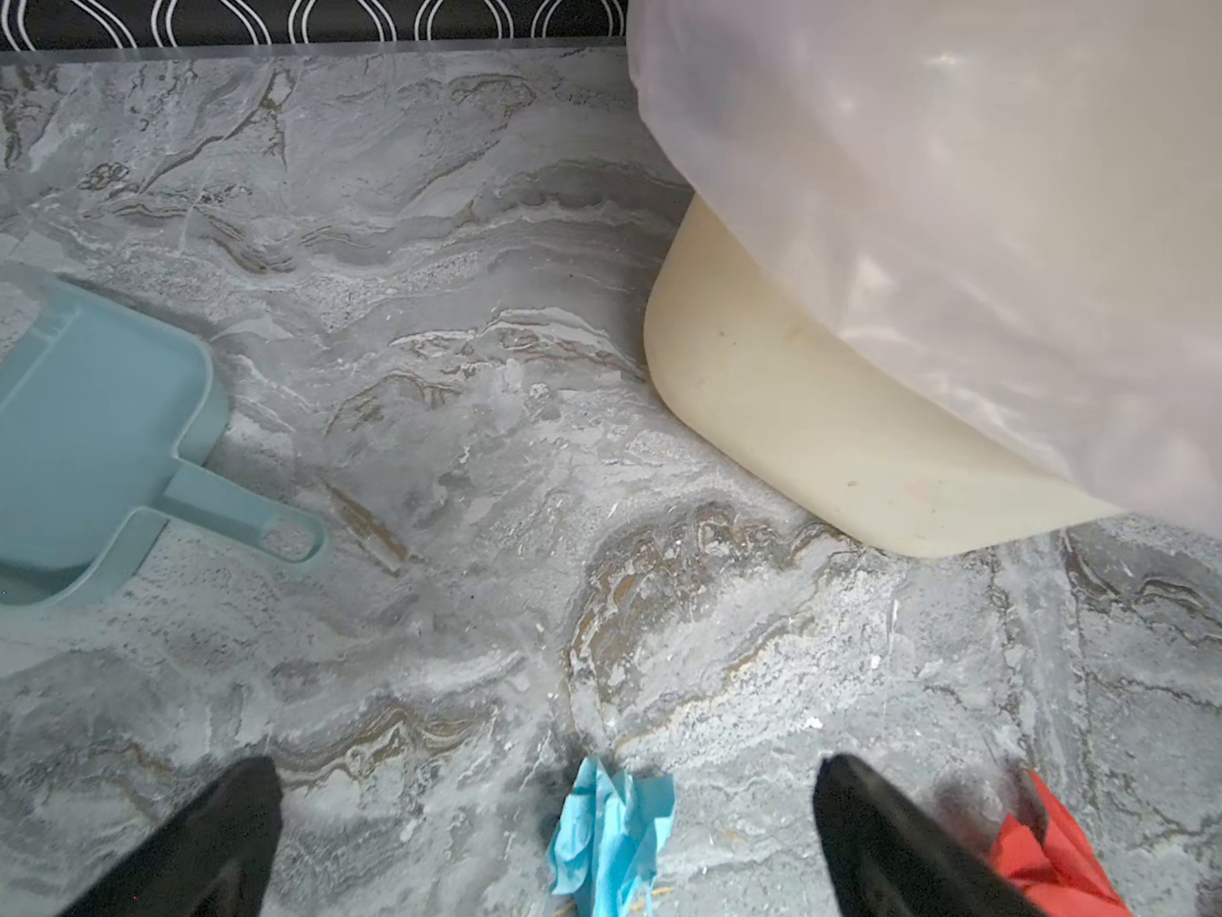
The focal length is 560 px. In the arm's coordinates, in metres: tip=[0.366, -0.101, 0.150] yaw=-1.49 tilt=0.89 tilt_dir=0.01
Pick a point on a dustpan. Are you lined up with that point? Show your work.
Dustpan: at (43, 493)
Spot straight below the gripper: (517, 767)
Gap right in the image ~ -0.204 m
Gap up in the image ~ 0.100 m
Image right, in the arm's axes = (cos(yaw), sin(yaw)) = (cos(-1.49), sin(-1.49)) = (0.081, -0.997)
Image up, in the arm's axes = (-sin(yaw), cos(yaw)) = (0.997, 0.081)
Move = gap right * image right + gap up * image up = -0.204 * (0.081, -0.997) + 0.100 * (0.997, 0.081) = (0.083, 0.211) m
Goal = tip + move = (0.366, -0.101) + (0.083, 0.211) = (0.449, 0.110) m
Distance to move = sqrt(0.083**2 + 0.211**2) = 0.227 m
Lined up (within 0.02 m)? 0.227 >= 0.02, so no
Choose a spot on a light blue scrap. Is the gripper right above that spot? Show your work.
Light blue scrap: at (613, 831)
Spot straight below the gripper: (517, 767)
Gap right in the image ~ 0.034 m
Gap up in the image ~ -0.019 m
Image right, in the arm's axes = (cos(yaw), sin(yaw)) = (cos(-1.49), sin(-1.49)) = (0.081, -0.997)
Image up, in the arm's axes = (-sin(yaw), cos(yaw)) = (0.997, 0.081)
Move = gap right * image right + gap up * image up = 0.034 * (0.081, -0.997) + (-0.019) * (0.997, 0.081) = (-0.016, -0.035) m
Goal = tip + move = (0.366, -0.101) + (-0.016, -0.035) = (0.350, -0.136) m
Distance to move = sqrt((-0.016)**2 + (-0.035)**2) = 0.038 m
Lined up (within 0.02 m)? 0.038 >= 0.02, so no
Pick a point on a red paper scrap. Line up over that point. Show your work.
Red paper scrap: at (1054, 867)
Spot straight below the gripper: (517, 767)
Gap right in the image ~ 0.213 m
Gap up in the image ~ -0.034 m
Image right, in the arm's axes = (cos(yaw), sin(yaw)) = (cos(-1.49), sin(-1.49)) = (0.081, -0.997)
Image up, in the arm's axes = (-sin(yaw), cos(yaw)) = (0.997, 0.081)
Move = gap right * image right + gap up * image up = 0.213 * (0.081, -0.997) + (-0.034) * (0.997, 0.081) = (-0.017, -0.215) m
Goal = tip + move = (0.366, -0.101) + (-0.017, -0.215) = (0.349, -0.316) m
Distance to move = sqrt((-0.017)**2 + (-0.215)**2) = 0.216 m
Lined up before the move (within 0.02 m)? 0.216 >= 0.02, so no
